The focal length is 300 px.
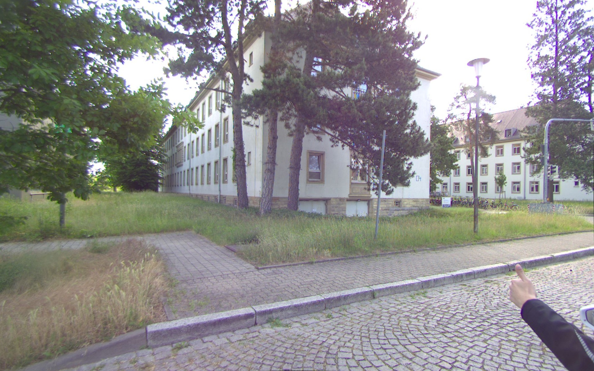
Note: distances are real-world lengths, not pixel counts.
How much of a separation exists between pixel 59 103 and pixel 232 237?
4.79 metres

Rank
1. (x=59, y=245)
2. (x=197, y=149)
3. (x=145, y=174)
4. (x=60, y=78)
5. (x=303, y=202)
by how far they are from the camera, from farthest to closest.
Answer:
1. (x=145, y=174)
2. (x=197, y=149)
3. (x=303, y=202)
4. (x=59, y=245)
5. (x=60, y=78)

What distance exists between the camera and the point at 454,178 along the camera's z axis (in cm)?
6830

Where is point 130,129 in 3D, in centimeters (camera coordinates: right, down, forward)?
(-265, -88, 478)

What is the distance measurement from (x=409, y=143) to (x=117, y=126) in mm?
10183

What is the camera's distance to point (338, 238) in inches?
286

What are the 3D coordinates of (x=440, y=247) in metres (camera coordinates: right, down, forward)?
(3.65, 1.49, 7.87)

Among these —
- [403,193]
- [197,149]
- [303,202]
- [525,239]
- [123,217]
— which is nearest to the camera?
[525,239]

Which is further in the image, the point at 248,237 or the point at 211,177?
the point at 211,177

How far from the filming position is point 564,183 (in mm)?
51390

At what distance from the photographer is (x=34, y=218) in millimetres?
8735

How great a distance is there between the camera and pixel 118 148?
5756 mm

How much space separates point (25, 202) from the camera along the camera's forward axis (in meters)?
11.7

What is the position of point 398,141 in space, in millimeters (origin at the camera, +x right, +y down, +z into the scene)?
(3996, -1787, 12222)

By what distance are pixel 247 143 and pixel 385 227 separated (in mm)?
14932

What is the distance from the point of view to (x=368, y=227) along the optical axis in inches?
317

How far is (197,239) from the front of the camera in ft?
27.4

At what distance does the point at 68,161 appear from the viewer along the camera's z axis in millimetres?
5219

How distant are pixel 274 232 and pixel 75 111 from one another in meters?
4.66

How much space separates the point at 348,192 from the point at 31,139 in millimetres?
20798

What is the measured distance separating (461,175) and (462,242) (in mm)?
66188

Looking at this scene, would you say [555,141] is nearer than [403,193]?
No

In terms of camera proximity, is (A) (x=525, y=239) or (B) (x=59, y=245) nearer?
(B) (x=59, y=245)
